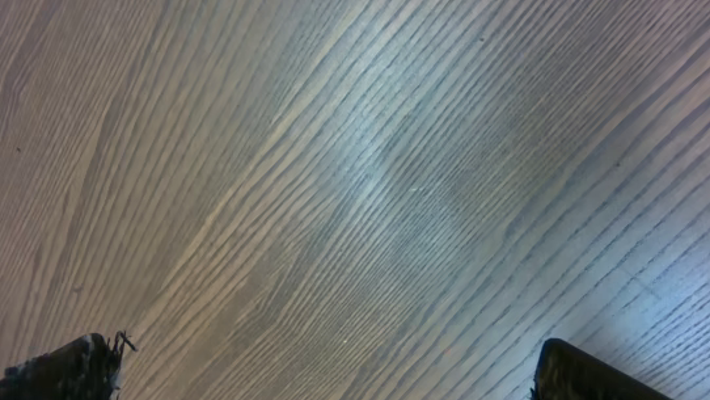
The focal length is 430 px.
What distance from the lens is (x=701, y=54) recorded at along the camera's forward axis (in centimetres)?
23.6

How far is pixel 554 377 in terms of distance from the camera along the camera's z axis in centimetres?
8.9

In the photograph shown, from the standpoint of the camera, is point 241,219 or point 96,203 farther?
point 96,203

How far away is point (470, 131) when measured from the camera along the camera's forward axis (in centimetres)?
27.0

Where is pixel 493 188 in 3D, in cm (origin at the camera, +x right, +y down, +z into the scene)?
(8.7, -0.7, 27.3)

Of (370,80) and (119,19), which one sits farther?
(119,19)

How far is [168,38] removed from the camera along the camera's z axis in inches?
12.07

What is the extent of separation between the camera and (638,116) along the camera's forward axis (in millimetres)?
248

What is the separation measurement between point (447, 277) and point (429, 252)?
2.1 centimetres

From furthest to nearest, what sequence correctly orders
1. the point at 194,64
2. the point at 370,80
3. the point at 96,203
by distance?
1. the point at 96,203
2. the point at 194,64
3. the point at 370,80

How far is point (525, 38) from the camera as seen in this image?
25.3 cm

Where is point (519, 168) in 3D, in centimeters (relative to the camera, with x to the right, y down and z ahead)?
(10.1, -1.9, 26.8)

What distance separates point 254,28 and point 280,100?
5.2cm

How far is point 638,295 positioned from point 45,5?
47.7cm

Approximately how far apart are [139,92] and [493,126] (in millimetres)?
261

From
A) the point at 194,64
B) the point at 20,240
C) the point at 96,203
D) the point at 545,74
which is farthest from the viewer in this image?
the point at 20,240

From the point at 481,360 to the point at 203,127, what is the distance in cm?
26.0

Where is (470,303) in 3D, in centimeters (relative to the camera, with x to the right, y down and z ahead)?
(7.8, 7.0, 29.1)

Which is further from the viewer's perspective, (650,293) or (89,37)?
(89,37)

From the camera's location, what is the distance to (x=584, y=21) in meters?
0.245

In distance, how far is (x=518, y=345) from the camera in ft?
0.948

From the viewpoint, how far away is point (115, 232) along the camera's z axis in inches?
13.84

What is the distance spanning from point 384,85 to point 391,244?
4.19 inches
